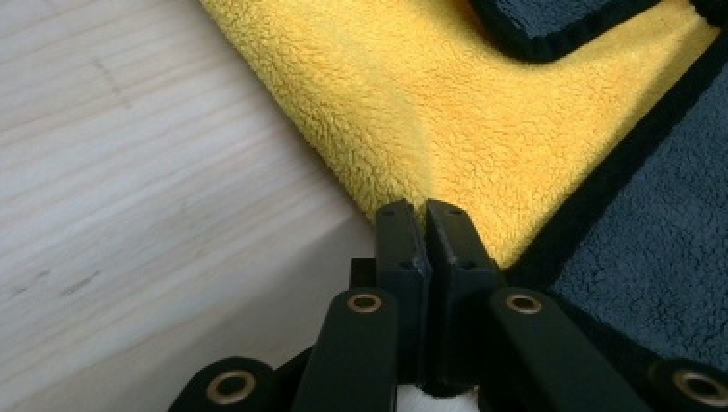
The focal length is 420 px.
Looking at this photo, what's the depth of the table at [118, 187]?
roughly 11.1 centimetres

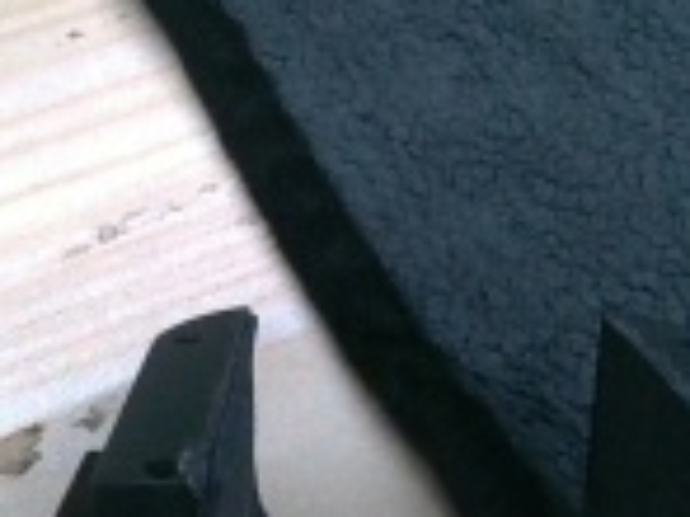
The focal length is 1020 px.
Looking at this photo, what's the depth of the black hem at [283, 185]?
roughly 13.7 centimetres

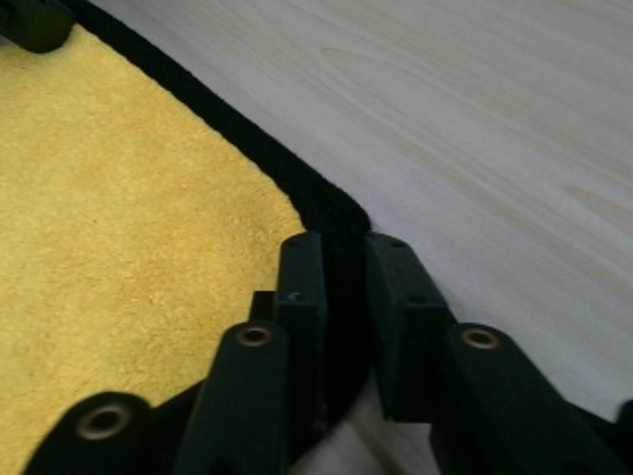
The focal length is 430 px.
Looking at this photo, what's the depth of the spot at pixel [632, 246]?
roughly 11.7 centimetres

